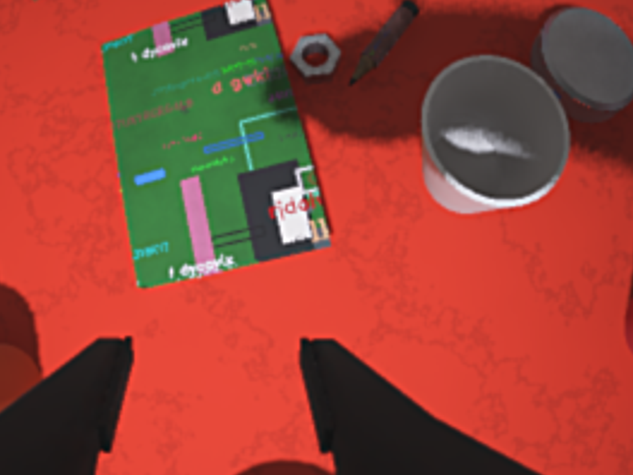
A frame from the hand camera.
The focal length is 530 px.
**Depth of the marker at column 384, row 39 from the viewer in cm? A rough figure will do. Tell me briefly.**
Measured from the camera, the marker at column 384, row 39 is 37 cm away.

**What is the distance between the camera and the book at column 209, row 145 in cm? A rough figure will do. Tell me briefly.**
The estimated depth of the book at column 209, row 145 from the camera is 36 cm.

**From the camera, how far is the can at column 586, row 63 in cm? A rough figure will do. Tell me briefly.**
Measured from the camera, the can at column 586, row 63 is 34 cm away.

